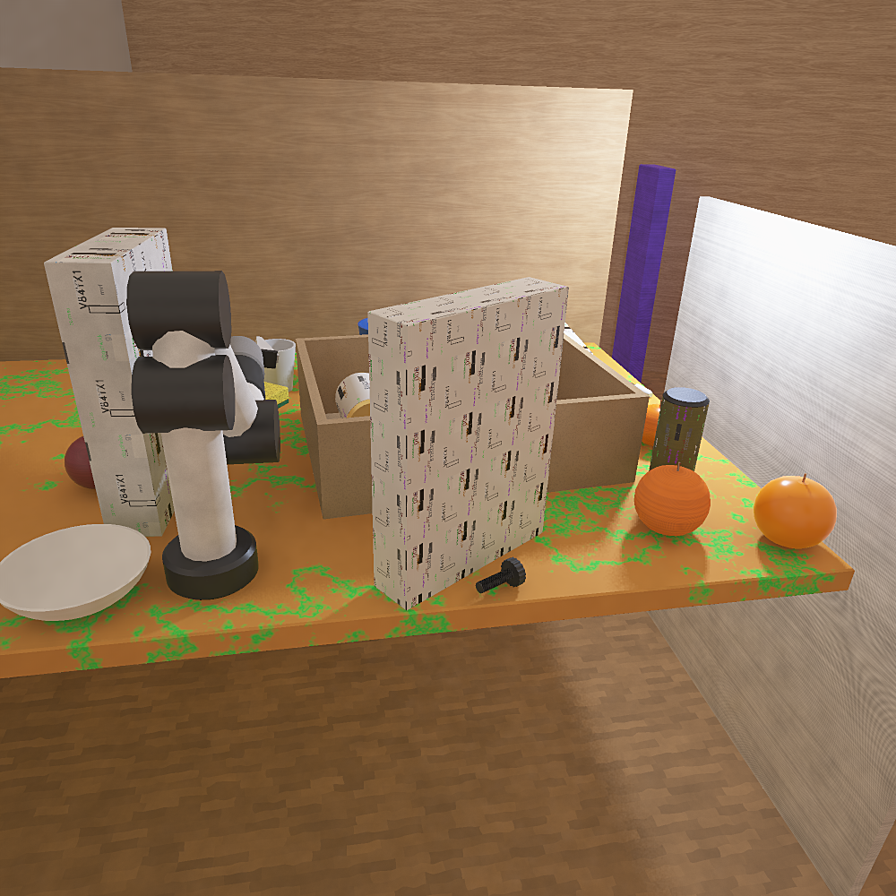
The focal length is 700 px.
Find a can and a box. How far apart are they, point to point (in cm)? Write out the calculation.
Can: pixel (679, 427), depth ≈ 81.3 cm
Box: pixel (107, 371), depth ≈ 67.5 cm
Difference across the image ≈ 60.0 cm
Depth difference = 81.3 - 67.5 = 13.8 cm
Distance = √(difference across the image² + depth difference²) = √(60.0² + 13.8²) = 61.6 cm
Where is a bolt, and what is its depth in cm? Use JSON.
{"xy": [507, 575], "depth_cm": 69.2}
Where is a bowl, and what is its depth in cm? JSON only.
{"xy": [73, 572], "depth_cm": 69.8}
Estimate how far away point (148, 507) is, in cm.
74.6
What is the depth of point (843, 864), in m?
1.05
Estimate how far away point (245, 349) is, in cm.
85.1
